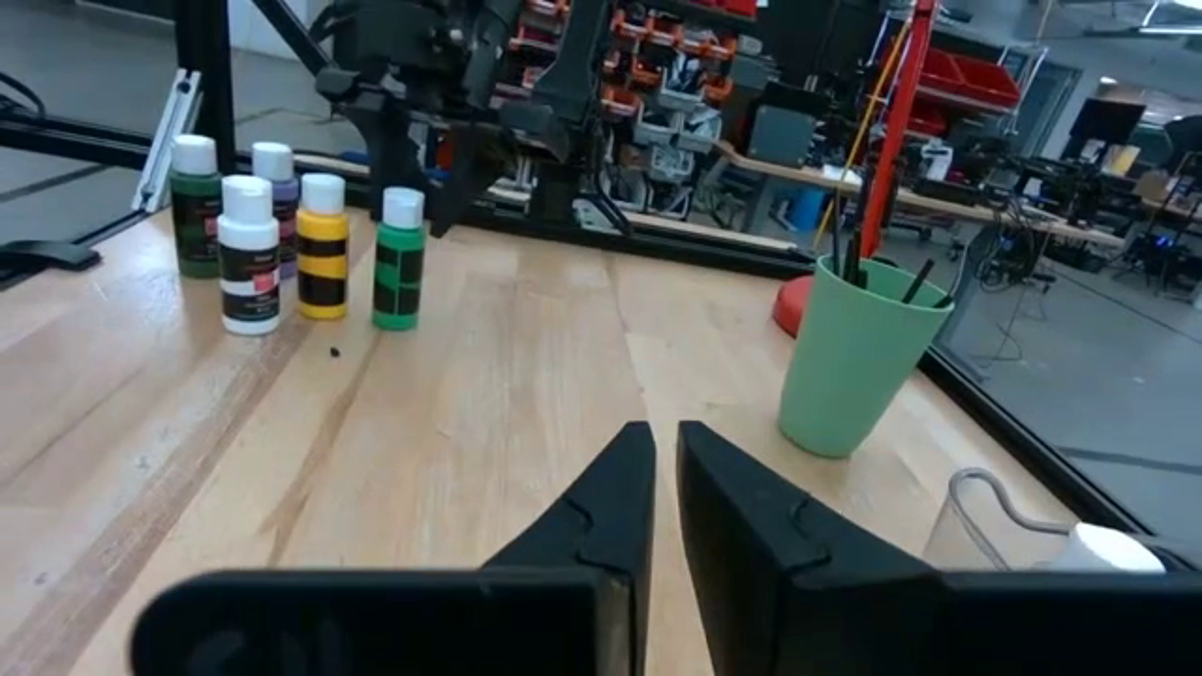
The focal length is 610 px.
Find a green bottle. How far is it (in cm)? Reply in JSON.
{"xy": [397, 261], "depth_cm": 42.6}
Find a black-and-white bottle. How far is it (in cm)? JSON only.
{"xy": [246, 254], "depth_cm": 37.2}
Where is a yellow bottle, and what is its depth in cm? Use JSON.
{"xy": [323, 245], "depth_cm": 41.3}
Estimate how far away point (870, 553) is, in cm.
6.1
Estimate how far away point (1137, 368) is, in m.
3.32
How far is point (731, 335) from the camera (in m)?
0.57
